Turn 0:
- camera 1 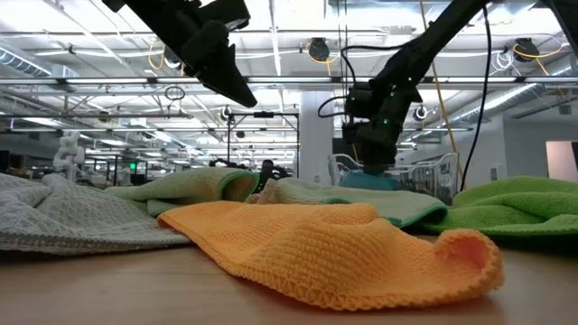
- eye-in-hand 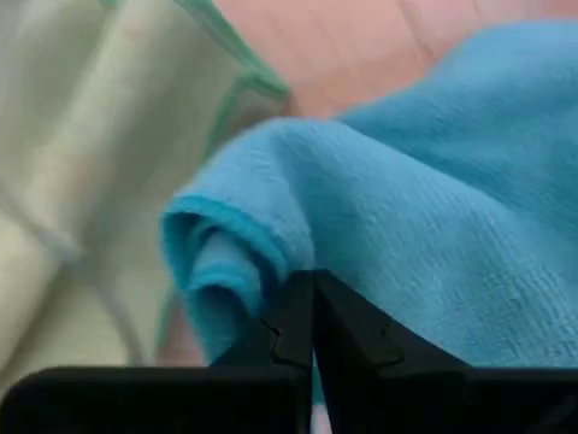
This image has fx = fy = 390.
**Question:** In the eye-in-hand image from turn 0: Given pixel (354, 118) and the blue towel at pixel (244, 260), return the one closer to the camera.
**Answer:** The blue towel at pixel (244, 260)

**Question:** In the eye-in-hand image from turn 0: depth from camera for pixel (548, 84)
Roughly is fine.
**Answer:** About 107 millimeters

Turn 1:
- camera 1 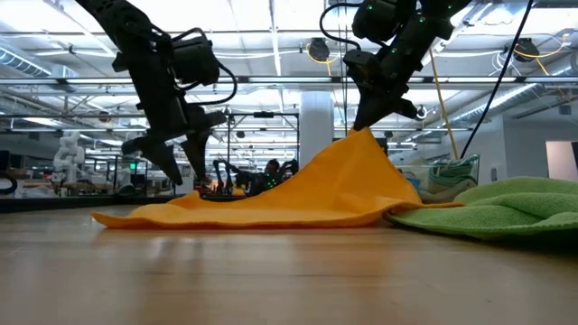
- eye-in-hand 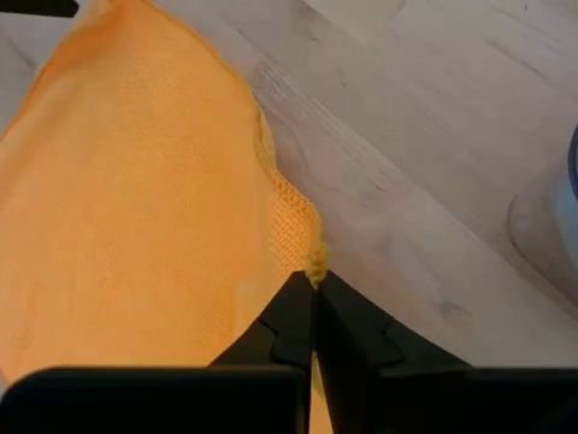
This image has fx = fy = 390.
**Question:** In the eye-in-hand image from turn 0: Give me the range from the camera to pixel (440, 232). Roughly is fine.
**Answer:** About 103 millimeters

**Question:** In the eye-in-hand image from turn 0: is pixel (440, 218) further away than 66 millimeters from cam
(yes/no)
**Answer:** Yes

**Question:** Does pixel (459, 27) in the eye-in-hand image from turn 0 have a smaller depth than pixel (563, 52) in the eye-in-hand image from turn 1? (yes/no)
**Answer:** Yes

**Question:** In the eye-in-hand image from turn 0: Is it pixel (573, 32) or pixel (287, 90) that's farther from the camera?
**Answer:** Pixel (287, 90)

